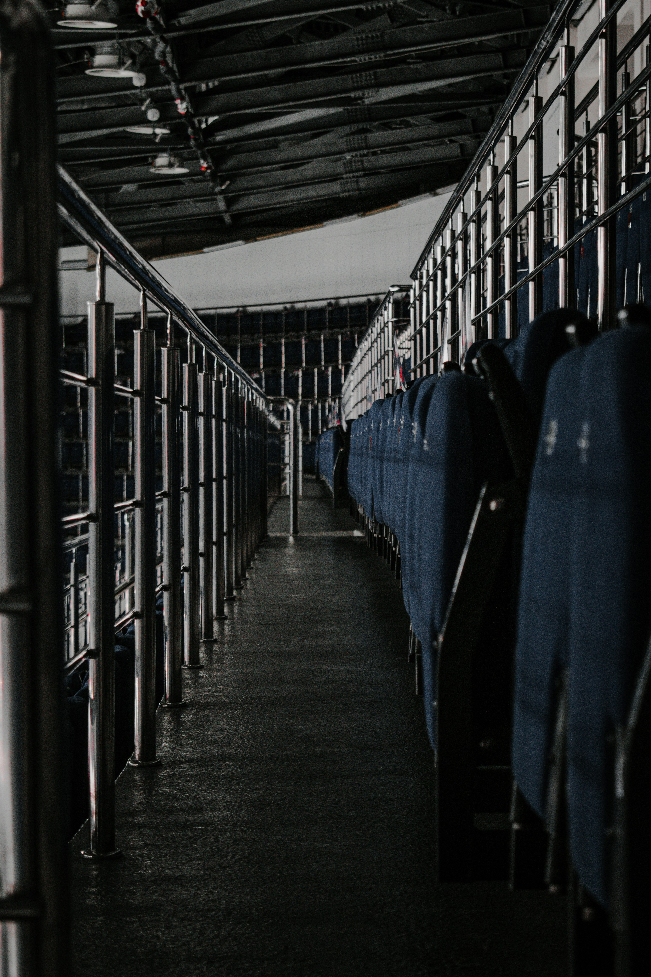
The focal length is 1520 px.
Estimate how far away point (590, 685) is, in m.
1.465
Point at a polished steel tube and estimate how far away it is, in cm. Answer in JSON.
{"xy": [99, 574], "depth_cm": 236.8}
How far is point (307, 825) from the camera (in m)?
2.392
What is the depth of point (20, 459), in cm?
158.6
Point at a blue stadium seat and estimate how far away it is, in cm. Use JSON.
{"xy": [544, 582], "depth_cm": 159.4}
